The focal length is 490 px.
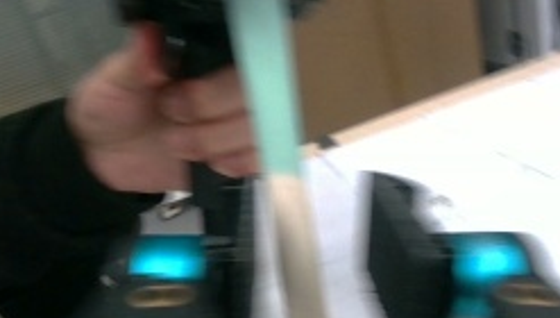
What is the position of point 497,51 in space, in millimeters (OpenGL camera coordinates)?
(1010, 496, -2365)

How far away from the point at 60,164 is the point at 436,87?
1.89 metres

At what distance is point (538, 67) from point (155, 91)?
53.9cm

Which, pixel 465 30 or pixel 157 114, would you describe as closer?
pixel 157 114

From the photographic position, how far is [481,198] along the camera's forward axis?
0.38 metres

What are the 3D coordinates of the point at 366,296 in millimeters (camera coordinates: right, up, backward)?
(55, -88, -310)

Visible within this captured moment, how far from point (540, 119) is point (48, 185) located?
1.409 ft

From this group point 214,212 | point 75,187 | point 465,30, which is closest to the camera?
point 214,212

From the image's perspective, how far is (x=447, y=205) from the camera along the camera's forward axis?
14.95 inches

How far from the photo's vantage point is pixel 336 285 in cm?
32.9

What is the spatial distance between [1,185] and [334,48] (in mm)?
1628

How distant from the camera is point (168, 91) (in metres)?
0.22

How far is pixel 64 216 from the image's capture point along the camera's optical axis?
29.0 centimetres

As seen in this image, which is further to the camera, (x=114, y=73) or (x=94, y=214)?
(x=94, y=214)

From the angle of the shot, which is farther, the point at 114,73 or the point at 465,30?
the point at 465,30

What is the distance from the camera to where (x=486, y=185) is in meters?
0.39

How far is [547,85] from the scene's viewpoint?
1.785 feet

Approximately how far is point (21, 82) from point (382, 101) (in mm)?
1570

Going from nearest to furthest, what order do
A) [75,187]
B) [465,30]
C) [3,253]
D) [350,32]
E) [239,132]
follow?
[239,132], [75,187], [3,253], [350,32], [465,30]

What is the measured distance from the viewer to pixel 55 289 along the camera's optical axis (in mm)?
398

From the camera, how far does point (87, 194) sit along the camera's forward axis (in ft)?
0.91

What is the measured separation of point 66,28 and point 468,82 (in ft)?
5.65

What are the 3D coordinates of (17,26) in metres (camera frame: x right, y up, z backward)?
(-1.131, 0.568, -2.118)
